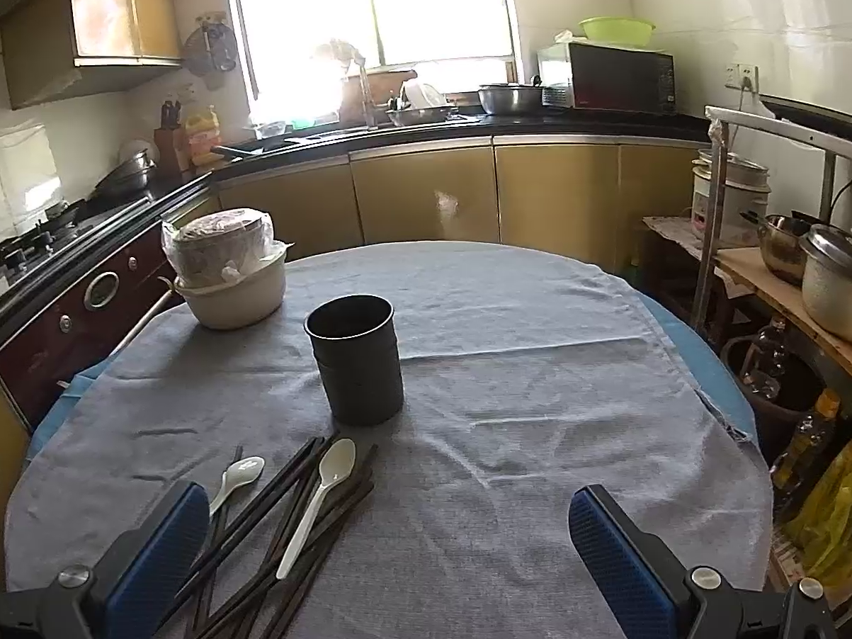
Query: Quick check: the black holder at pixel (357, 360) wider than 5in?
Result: no
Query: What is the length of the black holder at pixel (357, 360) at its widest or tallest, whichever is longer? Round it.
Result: approx. 5in
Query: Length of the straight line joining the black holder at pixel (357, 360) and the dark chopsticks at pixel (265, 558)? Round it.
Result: approx. 7in
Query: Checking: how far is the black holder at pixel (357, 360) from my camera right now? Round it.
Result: approx. 14in
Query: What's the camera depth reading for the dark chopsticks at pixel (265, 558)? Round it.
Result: approx. 12in
